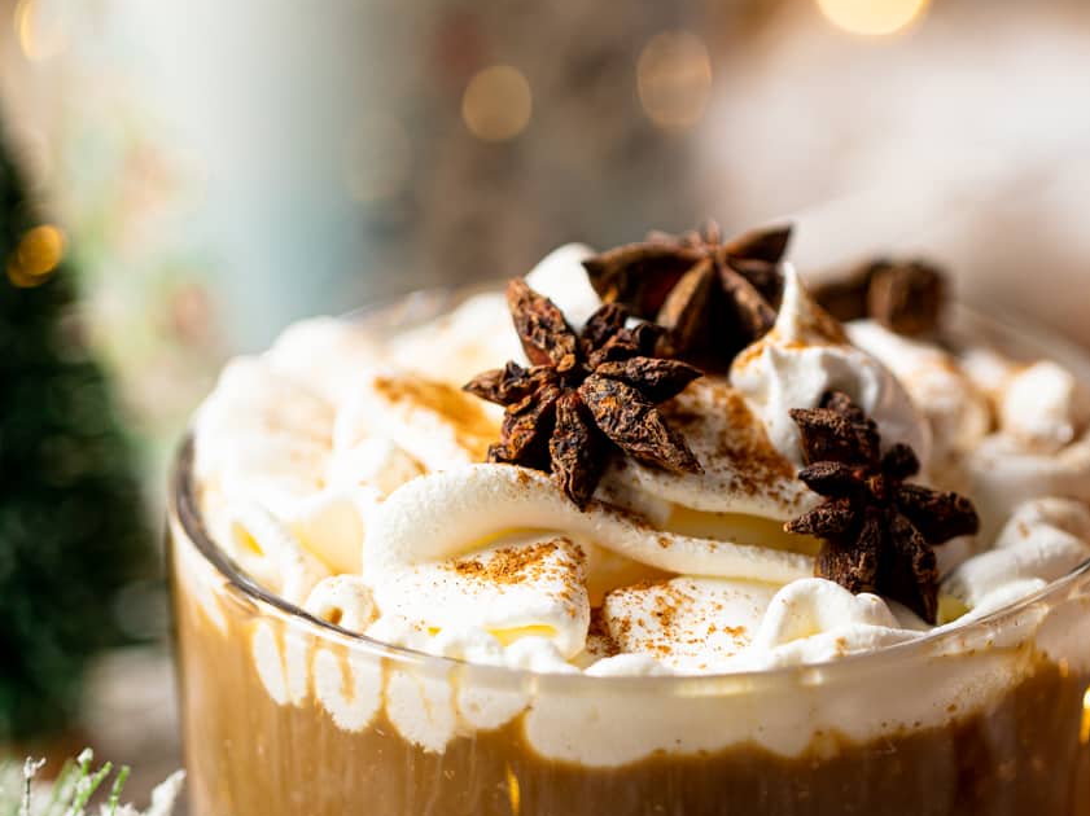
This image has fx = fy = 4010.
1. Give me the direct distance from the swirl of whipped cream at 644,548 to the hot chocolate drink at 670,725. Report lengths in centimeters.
Roughly 2.6 centimeters in a straight line.
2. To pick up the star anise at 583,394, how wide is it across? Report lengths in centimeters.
Around 2.2 centimeters across.
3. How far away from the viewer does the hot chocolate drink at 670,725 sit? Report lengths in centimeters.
Roughly 38.3 centimeters.
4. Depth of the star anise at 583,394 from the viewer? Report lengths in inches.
It's about 15.9 inches away.
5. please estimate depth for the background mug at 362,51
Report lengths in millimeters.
The depth is 547 millimeters.
